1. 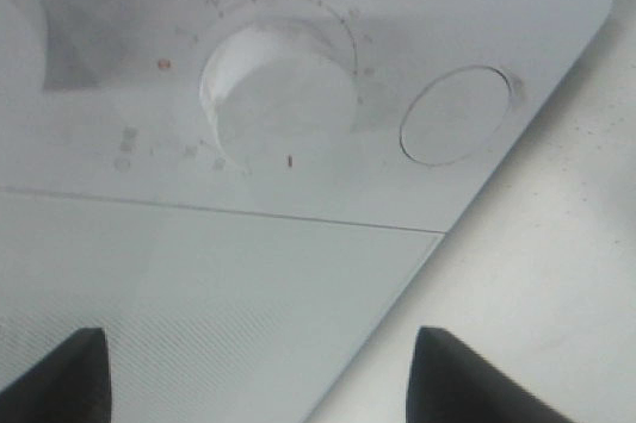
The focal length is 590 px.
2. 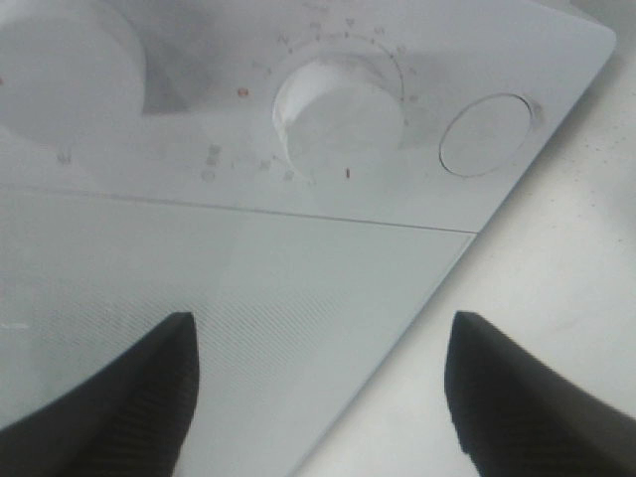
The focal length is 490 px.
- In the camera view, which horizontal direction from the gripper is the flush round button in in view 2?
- Right.
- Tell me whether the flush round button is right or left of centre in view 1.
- Right.
